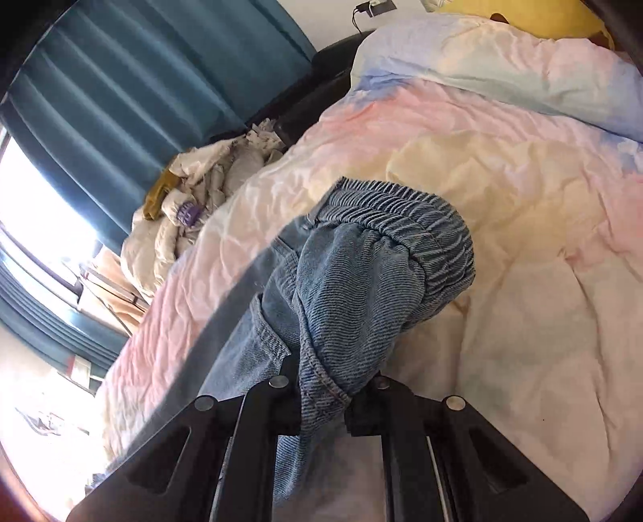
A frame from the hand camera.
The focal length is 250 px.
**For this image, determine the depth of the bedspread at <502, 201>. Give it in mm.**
approx. 184 mm

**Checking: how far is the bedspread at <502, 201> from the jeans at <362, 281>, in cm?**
approx. 19.2 cm

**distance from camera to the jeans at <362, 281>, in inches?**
approx. 3.6 in

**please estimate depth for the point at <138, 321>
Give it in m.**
approx. 1.293 m

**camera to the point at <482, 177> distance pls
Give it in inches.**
approx. 7.9 in

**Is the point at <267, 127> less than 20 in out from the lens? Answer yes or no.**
no

